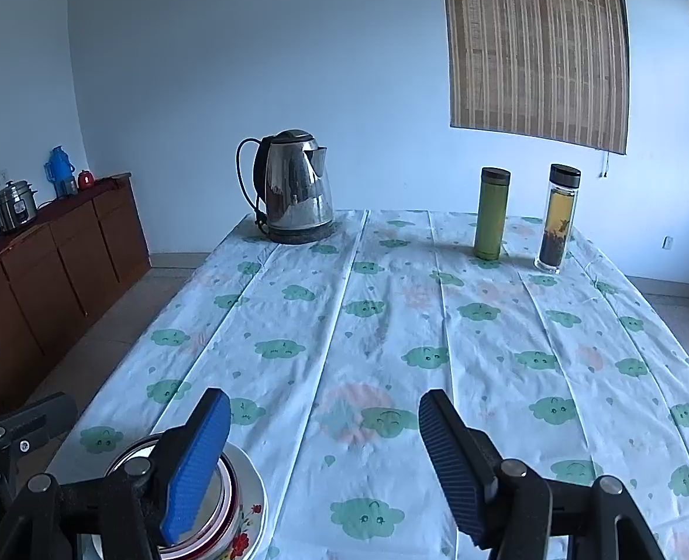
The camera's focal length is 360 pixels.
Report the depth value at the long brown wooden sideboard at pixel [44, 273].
The long brown wooden sideboard at pixel [44, 273] lies at roughly 148.7 cm from the camera.
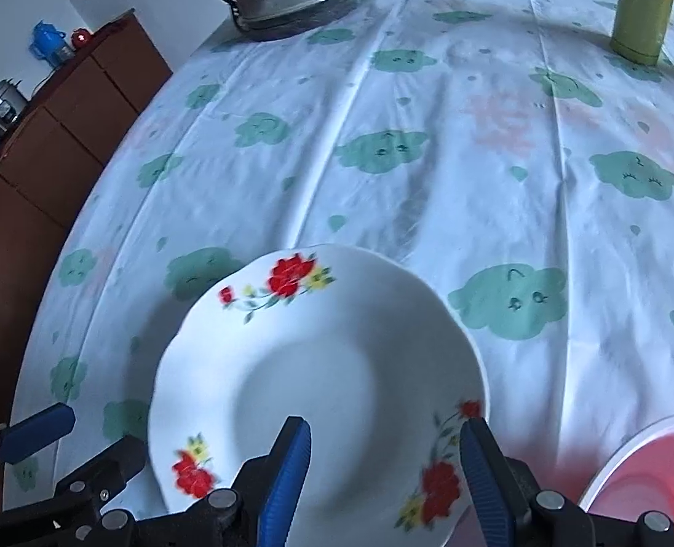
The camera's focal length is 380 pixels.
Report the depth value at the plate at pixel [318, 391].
The plate at pixel [318, 391] lies at roughly 19.4 cm from the camera.
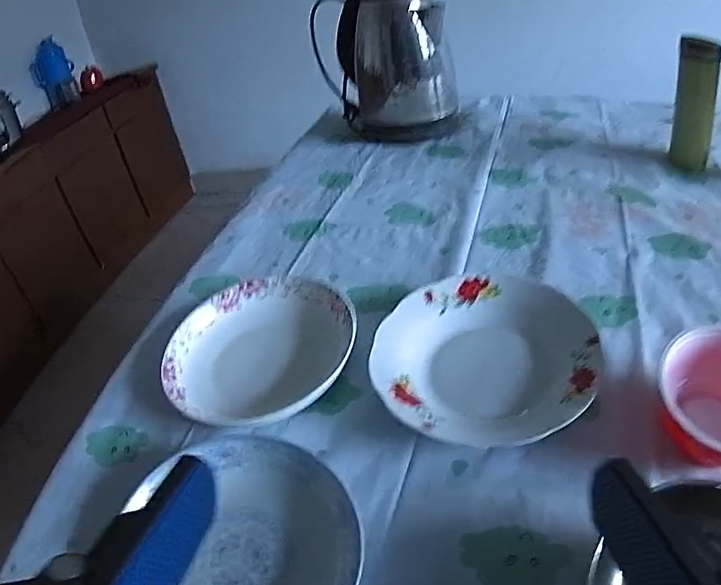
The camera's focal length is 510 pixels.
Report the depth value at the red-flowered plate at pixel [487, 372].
The red-flowered plate at pixel [487, 372] lies at roughly 38.5 cm from the camera.
